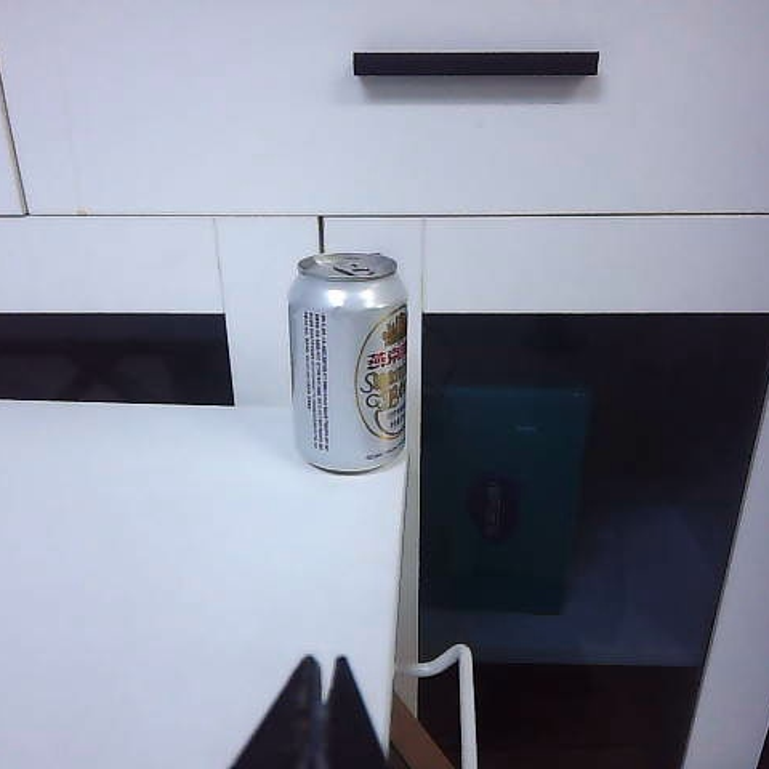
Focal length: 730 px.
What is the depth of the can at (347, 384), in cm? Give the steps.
Real size ≈ 12.0 cm
Opposite edges: (347, 253), (347, 471)
Apparent size = 471 − 253 = 218 px
Distance = focal length × real size / apparent size = 730 × 12.0 / 218 = 40.2 cm
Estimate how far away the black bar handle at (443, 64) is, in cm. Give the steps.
Real size ≈ 14.7 cm
Opposite edges: (353, 64), (598, 64)
Apparent size = 598 − 353 = 245 px
Distance = focal length × real size / apparent size = 730 × 14.7 / 245 = 43.8 cm
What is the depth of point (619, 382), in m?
0.551
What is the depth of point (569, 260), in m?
0.501
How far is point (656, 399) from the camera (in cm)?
55.6
